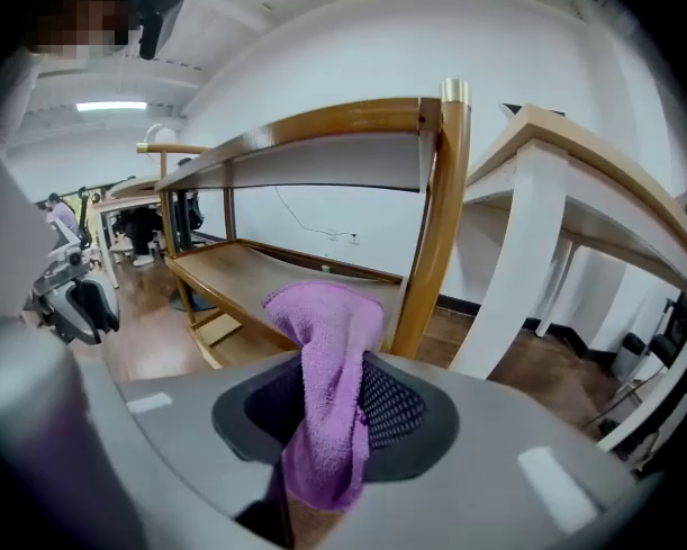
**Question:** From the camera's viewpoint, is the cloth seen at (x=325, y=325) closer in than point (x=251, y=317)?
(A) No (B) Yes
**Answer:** B

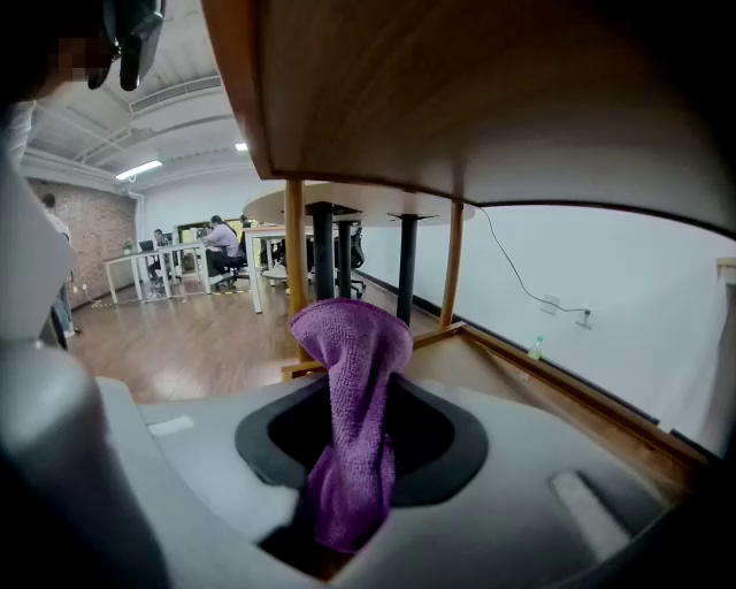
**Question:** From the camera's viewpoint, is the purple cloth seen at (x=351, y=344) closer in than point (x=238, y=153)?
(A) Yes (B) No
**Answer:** A

